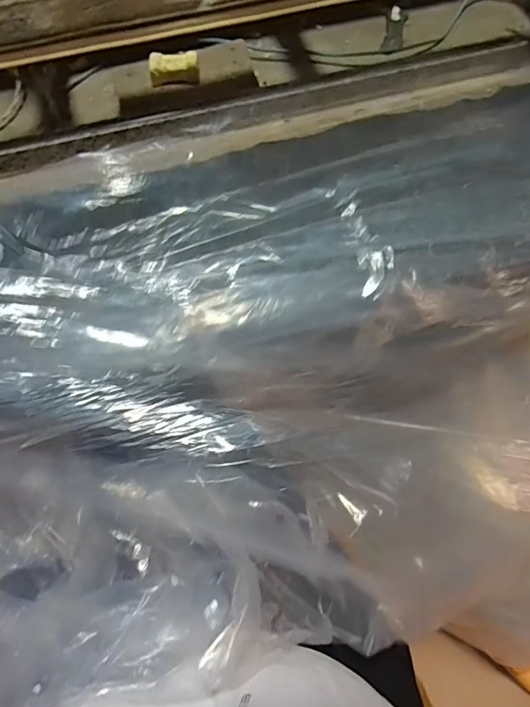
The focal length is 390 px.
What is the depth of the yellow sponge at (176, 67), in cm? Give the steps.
Endpoints: (148, 69), (199, 69)
Real size ≈ 5.2 cm
Size in the image = 199 - 148 = 51 px
Distance = focal length * real size / size in the image = 390 * 5.2 / 51 = 39.8 cm
